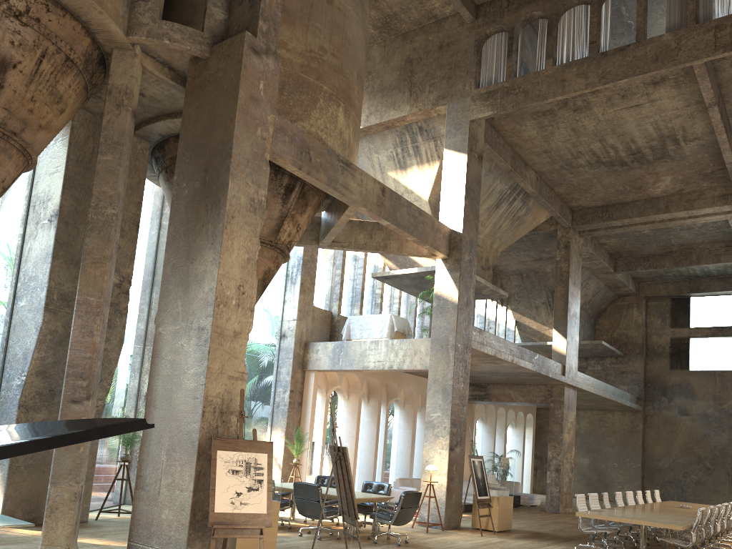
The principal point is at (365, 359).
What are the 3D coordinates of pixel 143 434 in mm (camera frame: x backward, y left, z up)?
(-7654, 2713, -912)

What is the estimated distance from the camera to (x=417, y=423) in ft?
68.4

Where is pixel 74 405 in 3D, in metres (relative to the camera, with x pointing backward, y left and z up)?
(-7.45, 3.46, -0.55)

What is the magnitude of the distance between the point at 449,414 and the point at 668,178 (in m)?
9.75

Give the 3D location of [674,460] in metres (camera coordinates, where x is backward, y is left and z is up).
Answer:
(-25.51, -12.53, -4.11)

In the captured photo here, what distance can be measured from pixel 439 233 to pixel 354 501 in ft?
22.9

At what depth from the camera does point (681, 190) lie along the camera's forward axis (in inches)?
696

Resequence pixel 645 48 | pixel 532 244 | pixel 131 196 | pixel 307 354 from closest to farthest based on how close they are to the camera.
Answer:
pixel 131 196, pixel 645 48, pixel 307 354, pixel 532 244

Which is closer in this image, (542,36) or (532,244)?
(542,36)

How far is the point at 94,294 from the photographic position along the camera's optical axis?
25.1 feet

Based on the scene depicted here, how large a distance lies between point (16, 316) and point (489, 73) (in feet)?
35.6

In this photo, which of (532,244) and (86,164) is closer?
(86,164)

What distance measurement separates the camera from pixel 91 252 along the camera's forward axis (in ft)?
25.2

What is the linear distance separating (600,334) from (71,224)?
23.5 m

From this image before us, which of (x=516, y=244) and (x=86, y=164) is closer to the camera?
(x=86, y=164)

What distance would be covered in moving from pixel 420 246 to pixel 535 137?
4673 mm

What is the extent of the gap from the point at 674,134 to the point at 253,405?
4846 cm

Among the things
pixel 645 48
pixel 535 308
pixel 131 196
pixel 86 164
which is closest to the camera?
pixel 86 164

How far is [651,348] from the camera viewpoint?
26.7 metres

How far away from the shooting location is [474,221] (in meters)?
13.9

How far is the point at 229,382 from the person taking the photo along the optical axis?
740 centimetres

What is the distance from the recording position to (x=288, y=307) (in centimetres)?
1620

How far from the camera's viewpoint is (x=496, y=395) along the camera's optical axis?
20300 mm
